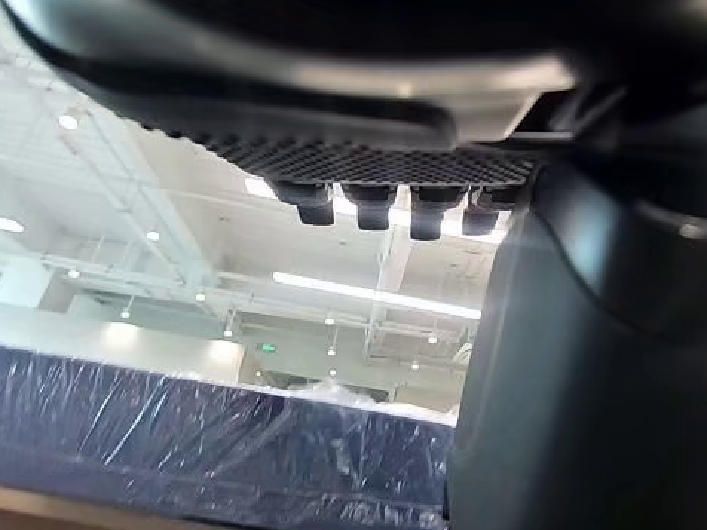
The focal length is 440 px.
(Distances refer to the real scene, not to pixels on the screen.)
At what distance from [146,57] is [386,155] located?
3.2 cm

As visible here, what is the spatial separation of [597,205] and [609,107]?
1.1 cm

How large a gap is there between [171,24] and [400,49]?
0.89 inches

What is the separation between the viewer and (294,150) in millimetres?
68

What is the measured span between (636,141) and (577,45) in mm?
12

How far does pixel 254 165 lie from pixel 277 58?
3.2 cm

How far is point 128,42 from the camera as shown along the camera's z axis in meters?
0.049

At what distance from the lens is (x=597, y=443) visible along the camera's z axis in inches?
1.69

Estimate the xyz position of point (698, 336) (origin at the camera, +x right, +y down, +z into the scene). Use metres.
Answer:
(0.032, 0.007, 0.038)

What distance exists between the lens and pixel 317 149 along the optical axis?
0.219 feet

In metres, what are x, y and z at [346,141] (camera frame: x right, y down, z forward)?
(-0.001, -0.017, 0.062)

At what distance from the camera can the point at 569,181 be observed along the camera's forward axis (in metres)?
0.047

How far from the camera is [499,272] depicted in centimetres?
6.1

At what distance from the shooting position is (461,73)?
45 mm

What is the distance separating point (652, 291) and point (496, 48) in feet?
0.092

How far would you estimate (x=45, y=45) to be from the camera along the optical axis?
0.052m

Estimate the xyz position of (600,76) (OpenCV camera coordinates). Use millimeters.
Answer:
(25, -19, 43)

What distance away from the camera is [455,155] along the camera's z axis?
0.212 ft
